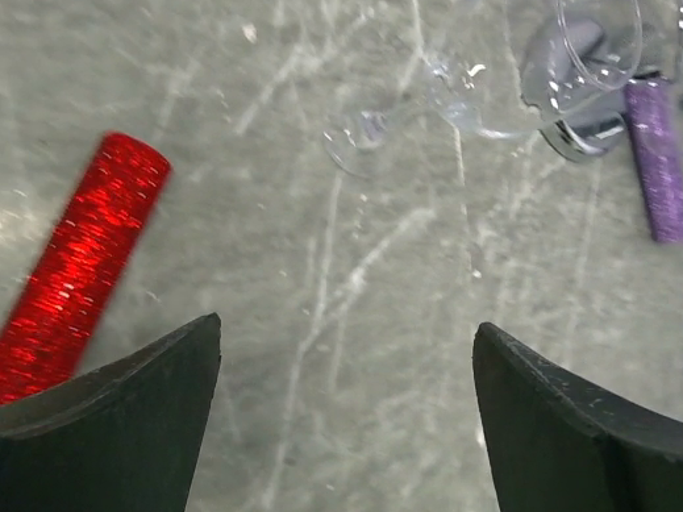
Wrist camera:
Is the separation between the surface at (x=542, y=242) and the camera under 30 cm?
No.
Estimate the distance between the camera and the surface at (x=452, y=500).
41.6 cm.
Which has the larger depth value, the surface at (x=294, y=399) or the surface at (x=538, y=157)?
The surface at (x=538, y=157).
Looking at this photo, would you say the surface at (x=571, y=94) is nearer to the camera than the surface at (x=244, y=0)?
No.
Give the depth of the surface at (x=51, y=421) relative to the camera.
7.7 cm.
